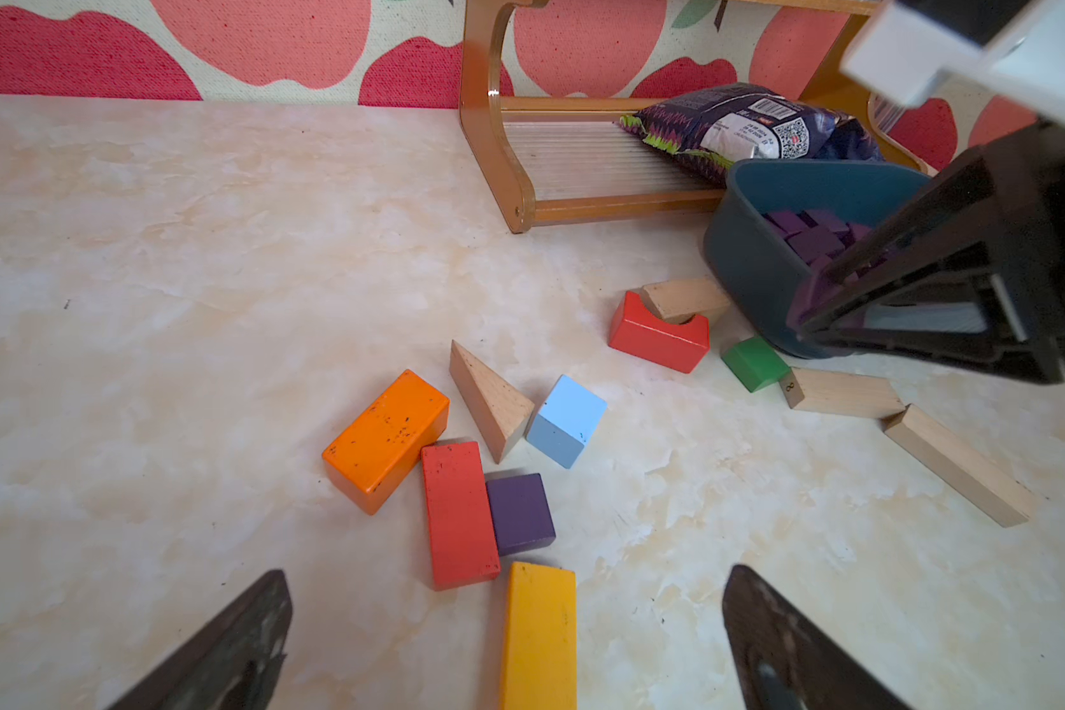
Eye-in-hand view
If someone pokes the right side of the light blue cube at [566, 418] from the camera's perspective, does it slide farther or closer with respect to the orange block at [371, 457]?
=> Closer
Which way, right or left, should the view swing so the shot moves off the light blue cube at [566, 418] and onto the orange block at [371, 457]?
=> Left
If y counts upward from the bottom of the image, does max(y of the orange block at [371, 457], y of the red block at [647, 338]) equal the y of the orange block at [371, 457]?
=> No
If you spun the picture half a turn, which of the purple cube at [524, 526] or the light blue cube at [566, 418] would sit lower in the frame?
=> The light blue cube
